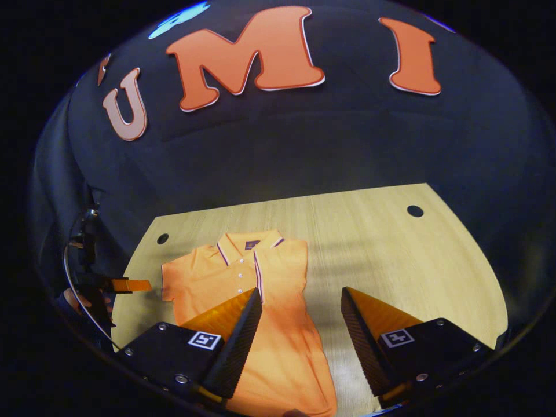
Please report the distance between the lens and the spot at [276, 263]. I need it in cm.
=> The camera is 40.2 cm from the spot at [276, 263].
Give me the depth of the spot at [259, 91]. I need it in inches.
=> I'd estimate 13.1 in.
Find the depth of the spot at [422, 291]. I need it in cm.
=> The spot at [422, 291] sits about 25.3 cm away.
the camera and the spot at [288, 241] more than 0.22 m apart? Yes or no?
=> yes
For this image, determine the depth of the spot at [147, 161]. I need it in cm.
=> Roughly 49.3 cm.
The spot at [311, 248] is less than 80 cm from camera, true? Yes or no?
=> yes
